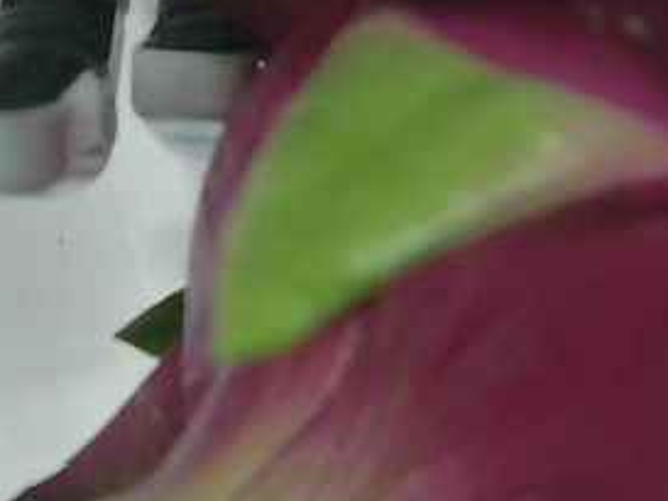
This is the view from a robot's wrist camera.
> distance the point at (642, 338) and the point at (35, 86)
a: 85 mm
b: 160 mm
a: 85 mm
> depth from camera for the point at (652, 402)
a: 87 mm
b: 51 mm
a: 87 mm
> depth of the point at (329, 20)
a: 203 mm
b: 934 mm
c: 95 mm
d: 436 mm
c: 95 mm
> how much behind the point at (392, 387) is the point at (35, 86)
a: 81 mm
b: 125 mm
c: 52 mm
d: 34 mm
c: 52 mm
> How far does the point at (642, 338) lie from the point of view of this shot?
a: 87 mm
b: 166 mm
c: 315 mm
a: 87 mm
